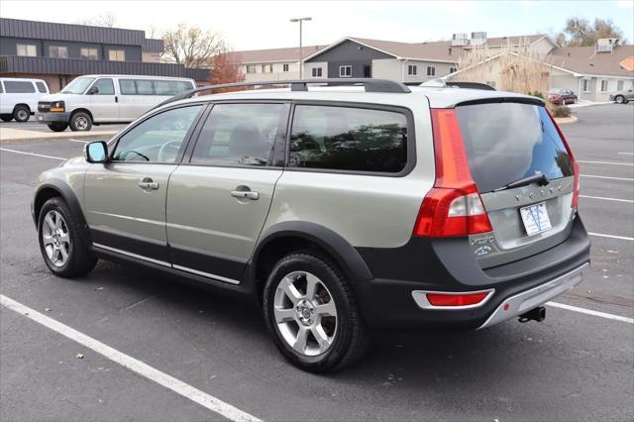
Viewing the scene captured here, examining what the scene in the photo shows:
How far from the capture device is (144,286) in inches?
216

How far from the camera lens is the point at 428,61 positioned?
206 feet

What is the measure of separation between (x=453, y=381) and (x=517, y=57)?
32.2m

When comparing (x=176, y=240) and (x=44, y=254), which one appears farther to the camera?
(x=44, y=254)

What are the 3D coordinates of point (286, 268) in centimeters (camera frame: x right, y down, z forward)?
(-18, 35, 378)

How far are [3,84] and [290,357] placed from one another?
29.7 metres

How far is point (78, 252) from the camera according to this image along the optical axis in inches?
214

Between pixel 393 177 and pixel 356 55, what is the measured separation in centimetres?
6178

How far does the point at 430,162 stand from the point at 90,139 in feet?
63.1

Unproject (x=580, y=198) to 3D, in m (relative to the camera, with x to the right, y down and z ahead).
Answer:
(4.21, -0.20, 10.08)

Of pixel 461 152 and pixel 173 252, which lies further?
pixel 173 252

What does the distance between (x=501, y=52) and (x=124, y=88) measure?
20.1 metres

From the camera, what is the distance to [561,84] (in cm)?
6750

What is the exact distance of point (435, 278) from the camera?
10.6ft

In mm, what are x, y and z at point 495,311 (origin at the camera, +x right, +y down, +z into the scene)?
(934, 525, 3287)

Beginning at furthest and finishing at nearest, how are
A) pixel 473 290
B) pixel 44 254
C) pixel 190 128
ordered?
1. pixel 44 254
2. pixel 190 128
3. pixel 473 290

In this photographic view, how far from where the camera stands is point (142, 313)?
4.83 meters

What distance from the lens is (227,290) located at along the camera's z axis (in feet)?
13.9

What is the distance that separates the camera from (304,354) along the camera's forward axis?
382cm

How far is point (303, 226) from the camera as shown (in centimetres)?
366

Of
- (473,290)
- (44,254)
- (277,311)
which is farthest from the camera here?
(44,254)

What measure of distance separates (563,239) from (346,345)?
5.20ft
